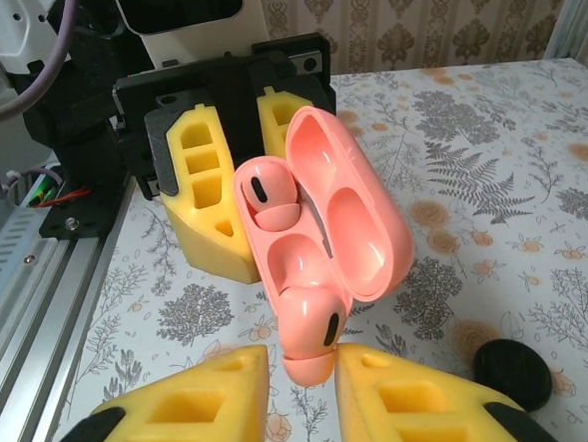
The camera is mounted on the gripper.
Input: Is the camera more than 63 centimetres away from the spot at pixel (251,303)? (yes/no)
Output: no
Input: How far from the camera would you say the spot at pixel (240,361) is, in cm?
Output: I'd say 8.2 centimetres.
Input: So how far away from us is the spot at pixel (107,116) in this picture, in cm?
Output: The depth is 40.3 centimetres.
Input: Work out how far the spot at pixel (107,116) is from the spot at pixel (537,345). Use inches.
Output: Approximately 17.5 inches.
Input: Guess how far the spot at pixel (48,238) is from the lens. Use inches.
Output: Roughly 15.8 inches from the viewpoint.
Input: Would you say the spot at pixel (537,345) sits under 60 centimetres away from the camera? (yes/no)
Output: yes
